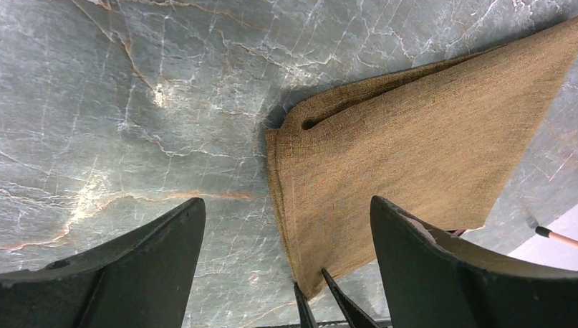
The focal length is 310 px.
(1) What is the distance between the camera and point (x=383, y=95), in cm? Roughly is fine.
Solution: 18 centimetres
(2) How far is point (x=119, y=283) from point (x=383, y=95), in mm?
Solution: 156 millimetres
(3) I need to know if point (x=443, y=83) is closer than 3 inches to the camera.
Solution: no
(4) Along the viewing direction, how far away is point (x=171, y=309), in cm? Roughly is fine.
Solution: 11 centimetres
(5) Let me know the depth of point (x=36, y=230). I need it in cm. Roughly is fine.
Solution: 15 centimetres
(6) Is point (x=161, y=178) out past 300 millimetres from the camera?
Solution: no
